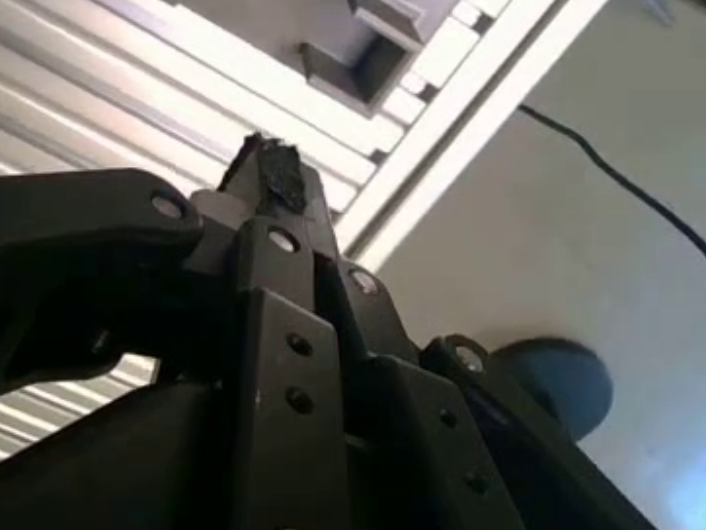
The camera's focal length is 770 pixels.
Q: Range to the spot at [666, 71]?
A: 125.8 cm
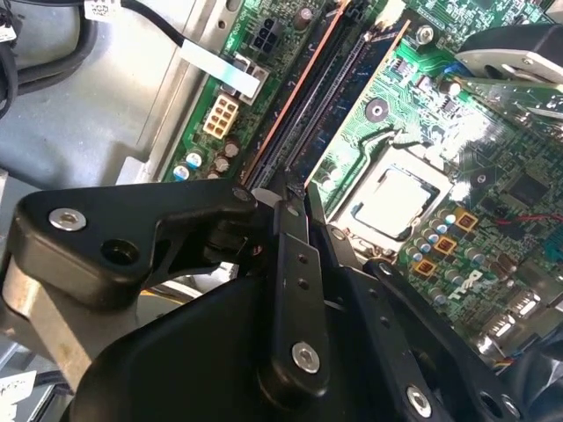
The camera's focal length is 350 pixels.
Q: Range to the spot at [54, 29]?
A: 17.0 cm
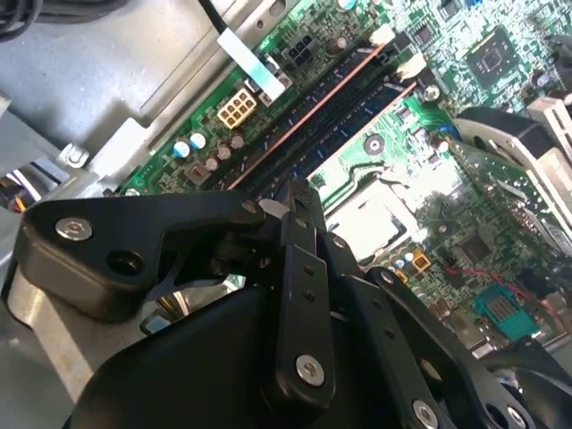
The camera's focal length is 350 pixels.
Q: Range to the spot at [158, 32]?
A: 18.1 cm
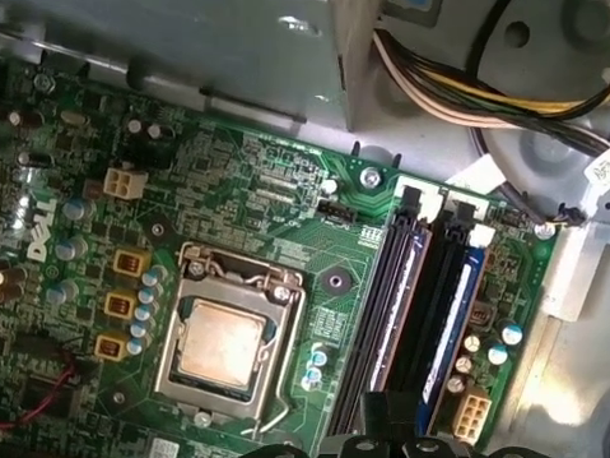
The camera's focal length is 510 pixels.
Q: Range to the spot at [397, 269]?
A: 19.4 cm
